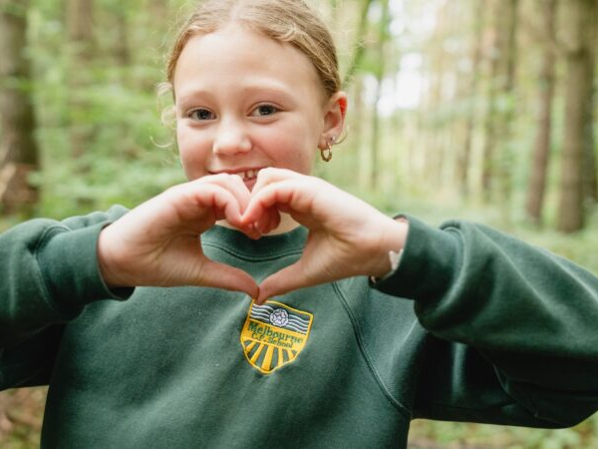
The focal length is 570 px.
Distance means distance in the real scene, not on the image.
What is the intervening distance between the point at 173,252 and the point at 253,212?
21 cm

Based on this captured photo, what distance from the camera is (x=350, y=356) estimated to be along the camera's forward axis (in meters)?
1.44

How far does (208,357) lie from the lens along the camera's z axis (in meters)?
1.42

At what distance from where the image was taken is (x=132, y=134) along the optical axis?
6649mm

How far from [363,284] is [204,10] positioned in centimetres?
87

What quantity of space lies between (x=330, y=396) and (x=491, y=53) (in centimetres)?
1610

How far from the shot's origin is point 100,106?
5140 millimetres

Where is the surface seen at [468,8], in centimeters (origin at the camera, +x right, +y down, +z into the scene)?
(751, -957, 2590)

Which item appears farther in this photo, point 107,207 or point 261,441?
point 107,207

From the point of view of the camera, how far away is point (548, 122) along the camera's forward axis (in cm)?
1147

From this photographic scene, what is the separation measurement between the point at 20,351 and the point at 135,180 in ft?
10.1

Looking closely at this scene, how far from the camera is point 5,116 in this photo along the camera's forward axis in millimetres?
7706

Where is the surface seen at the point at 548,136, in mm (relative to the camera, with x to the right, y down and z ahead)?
(4965, -1759, 11732)

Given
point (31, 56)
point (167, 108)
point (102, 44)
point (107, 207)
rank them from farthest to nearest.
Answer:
1. point (102, 44)
2. point (31, 56)
3. point (107, 207)
4. point (167, 108)

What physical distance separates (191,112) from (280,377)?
714 mm

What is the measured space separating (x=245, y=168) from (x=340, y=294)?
41cm

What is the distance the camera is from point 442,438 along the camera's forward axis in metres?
4.03

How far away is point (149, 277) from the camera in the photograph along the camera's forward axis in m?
1.21

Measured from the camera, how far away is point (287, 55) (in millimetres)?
1488

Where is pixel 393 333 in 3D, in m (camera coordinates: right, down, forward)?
(0.24, 0.28, 1.47)

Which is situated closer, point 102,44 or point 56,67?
point 56,67

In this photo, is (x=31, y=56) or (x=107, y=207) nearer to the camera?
(x=107, y=207)

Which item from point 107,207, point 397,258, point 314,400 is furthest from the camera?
point 107,207
